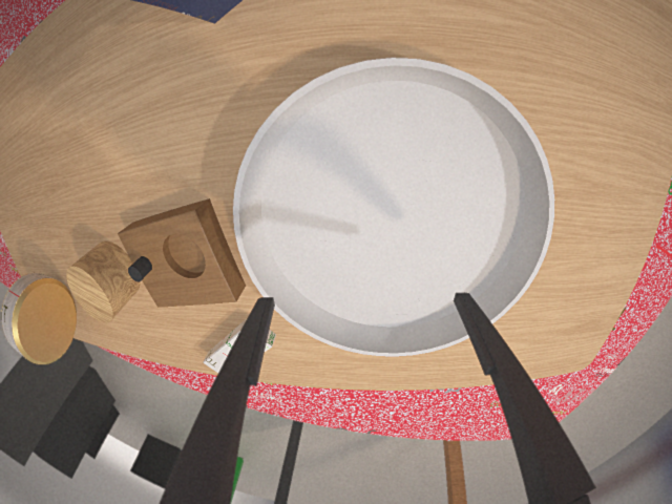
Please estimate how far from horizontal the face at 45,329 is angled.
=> 90 degrees
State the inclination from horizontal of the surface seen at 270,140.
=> 73 degrees
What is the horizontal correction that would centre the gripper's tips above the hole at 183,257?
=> 4 in
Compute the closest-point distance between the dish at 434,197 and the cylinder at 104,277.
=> 4 in
